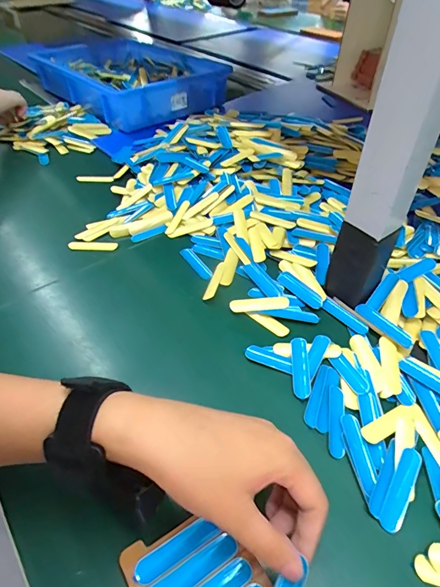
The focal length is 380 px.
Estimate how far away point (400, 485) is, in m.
0.28
